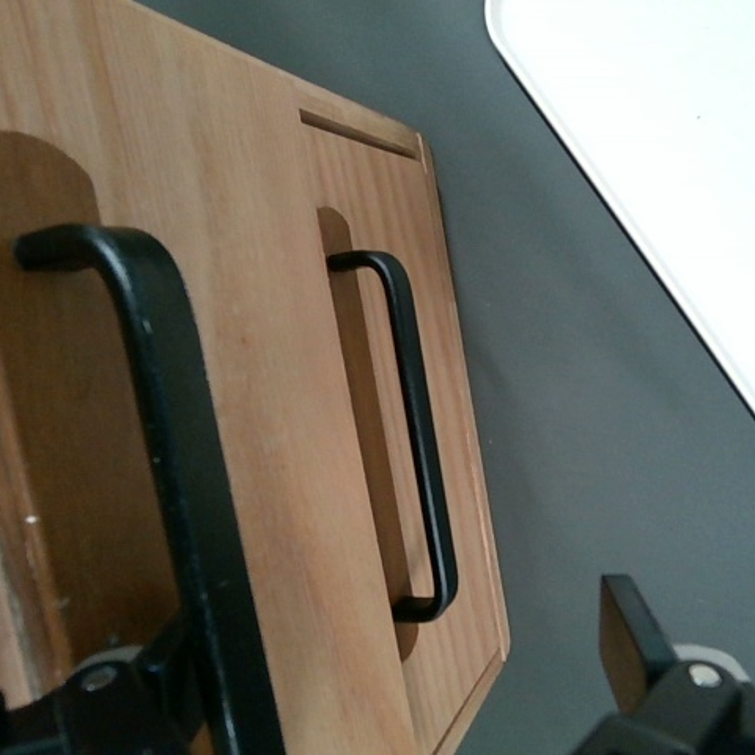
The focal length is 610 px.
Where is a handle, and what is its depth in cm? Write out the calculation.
Location: (136, 266)
Opposite edges: (82, 226), (276, 709)
Size in pixels = √((276 − 82)² + (709 − 226)²) = 521 px
Real size ≈ 10.5 cm
Depth = focal length × real size ÷ size in pixels = 610 × 10.5 ÷ 521 = 12.3 cm
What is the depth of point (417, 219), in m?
0.348
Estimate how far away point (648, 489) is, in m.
0.357
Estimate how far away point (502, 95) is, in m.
0.351
